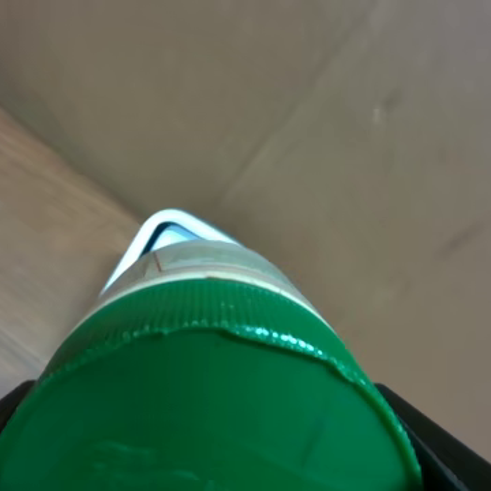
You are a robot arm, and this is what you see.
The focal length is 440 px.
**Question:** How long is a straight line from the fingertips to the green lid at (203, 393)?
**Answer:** around 34 mm

